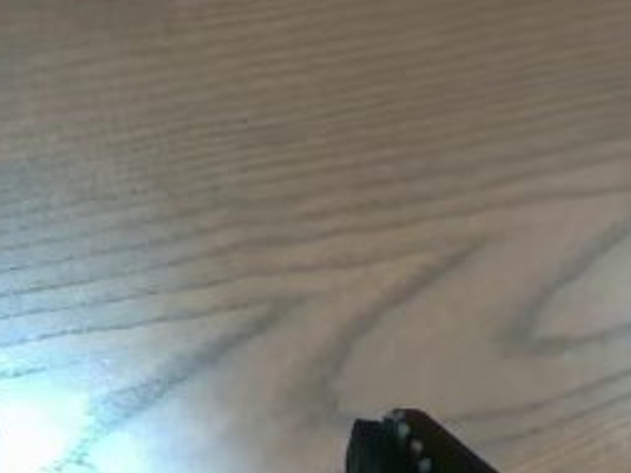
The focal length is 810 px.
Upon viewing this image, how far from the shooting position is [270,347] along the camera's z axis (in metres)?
0.31

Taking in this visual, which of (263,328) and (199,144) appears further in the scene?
(263,328)

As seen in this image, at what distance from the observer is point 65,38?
0.811ft

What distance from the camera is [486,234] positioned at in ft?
1.14

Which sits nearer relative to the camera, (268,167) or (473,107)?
(268,167)

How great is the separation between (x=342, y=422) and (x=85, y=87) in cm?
16.5

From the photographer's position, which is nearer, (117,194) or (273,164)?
(117,194)

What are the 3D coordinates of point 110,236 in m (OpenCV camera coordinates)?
(-0.070, 0.000, 0.267)

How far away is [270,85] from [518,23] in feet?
0.37

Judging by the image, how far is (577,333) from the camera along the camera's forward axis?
1.253 feet

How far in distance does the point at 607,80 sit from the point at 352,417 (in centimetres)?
18.0

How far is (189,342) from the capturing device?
0.947ft

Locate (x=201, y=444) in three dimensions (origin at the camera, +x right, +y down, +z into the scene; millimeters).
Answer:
(-43, 76, 298)

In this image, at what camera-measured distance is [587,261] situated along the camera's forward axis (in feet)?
1.24

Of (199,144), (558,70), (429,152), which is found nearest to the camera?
(199,144)

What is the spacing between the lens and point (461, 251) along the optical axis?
34.2cm

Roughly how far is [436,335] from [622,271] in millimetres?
101

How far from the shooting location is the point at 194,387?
0.29 m

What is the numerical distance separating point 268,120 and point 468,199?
3.79 inches

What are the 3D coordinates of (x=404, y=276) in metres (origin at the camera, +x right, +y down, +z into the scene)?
(0.033, 0.015, 0.330)

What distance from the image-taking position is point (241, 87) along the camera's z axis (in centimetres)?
28.1

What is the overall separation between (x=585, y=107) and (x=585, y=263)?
0.223 feet

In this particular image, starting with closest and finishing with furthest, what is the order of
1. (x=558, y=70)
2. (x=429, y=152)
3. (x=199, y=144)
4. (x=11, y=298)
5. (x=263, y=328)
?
1. (x=11, y=298)
2. (x=199, y=144)
3. (x=263, y=328)
4. (x=429, y=152)
5. (x=558, y=70)
